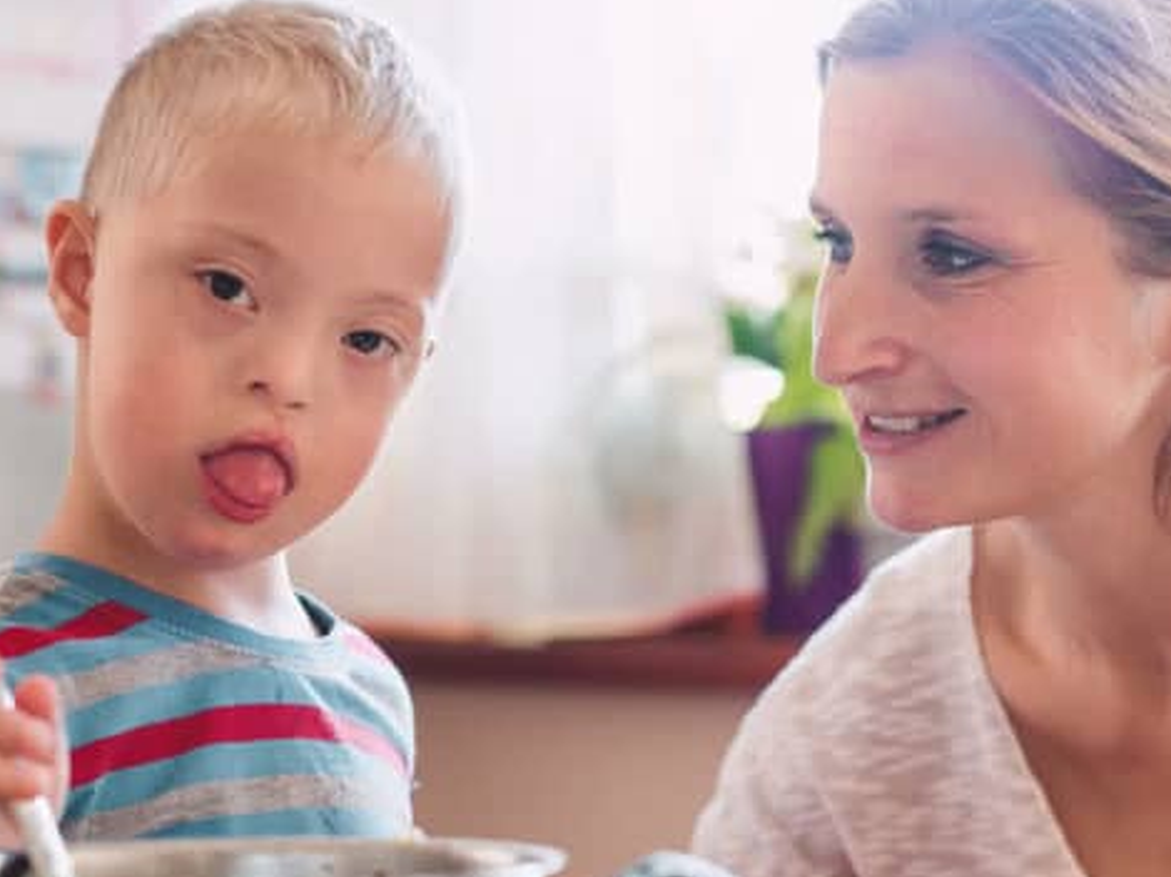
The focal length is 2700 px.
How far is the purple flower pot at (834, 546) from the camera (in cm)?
262.5
